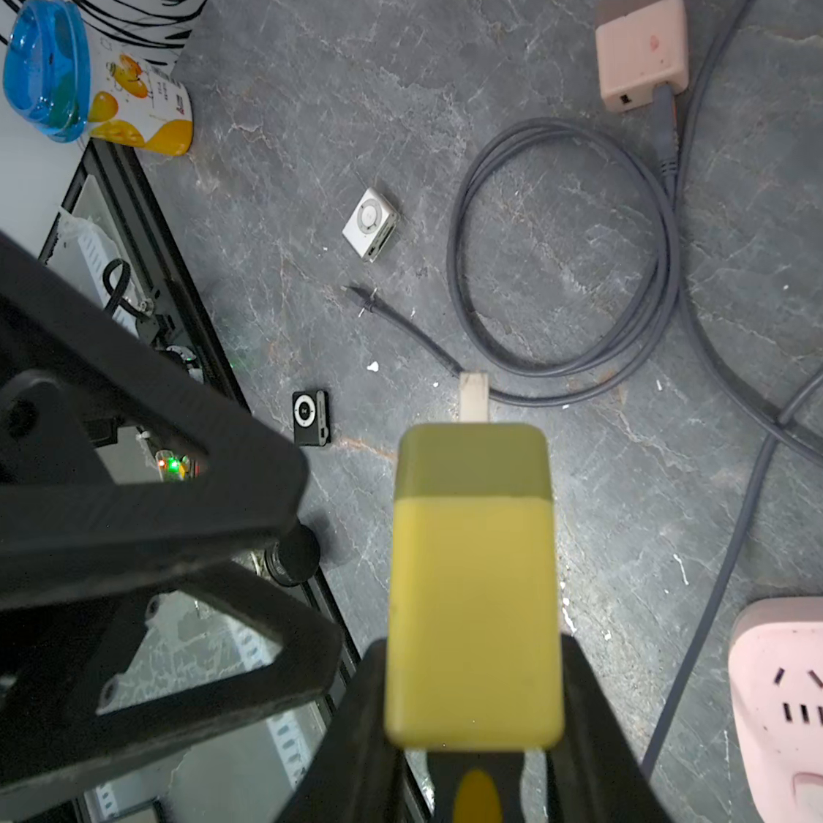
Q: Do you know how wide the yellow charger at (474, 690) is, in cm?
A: 2.5
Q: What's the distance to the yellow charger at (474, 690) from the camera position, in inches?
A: 2.7
